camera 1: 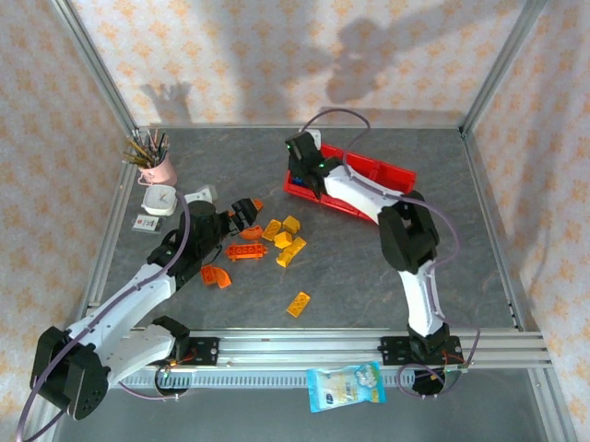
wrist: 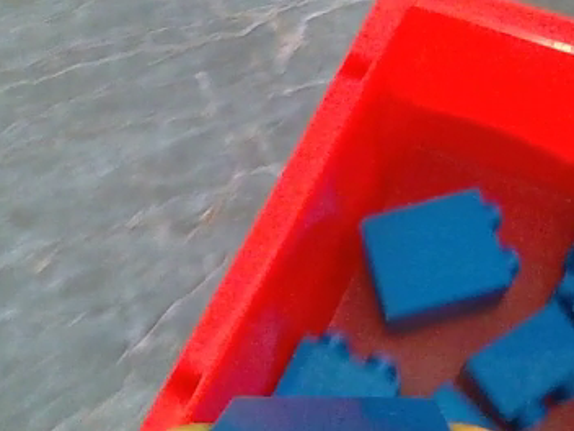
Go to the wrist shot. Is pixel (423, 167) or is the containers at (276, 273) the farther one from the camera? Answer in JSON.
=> {"answer": "pixel (423, 167)"}
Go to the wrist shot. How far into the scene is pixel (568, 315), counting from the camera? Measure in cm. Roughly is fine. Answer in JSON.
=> {"answer_cm": 18}
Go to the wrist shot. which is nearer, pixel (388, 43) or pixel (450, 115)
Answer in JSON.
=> {"answer": "pixel (388, 43)"}
